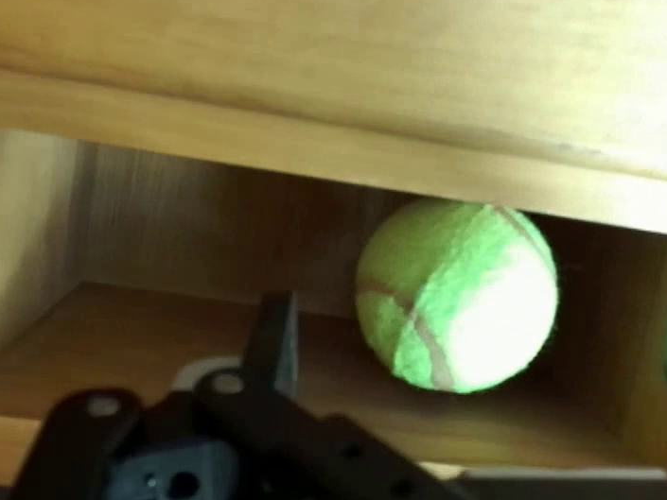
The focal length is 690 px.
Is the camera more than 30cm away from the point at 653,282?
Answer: No
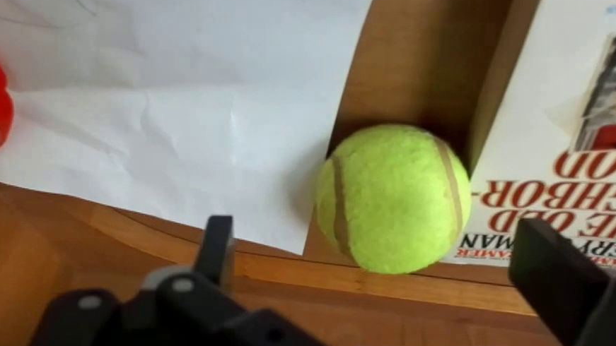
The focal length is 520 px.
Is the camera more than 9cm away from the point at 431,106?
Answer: Yes
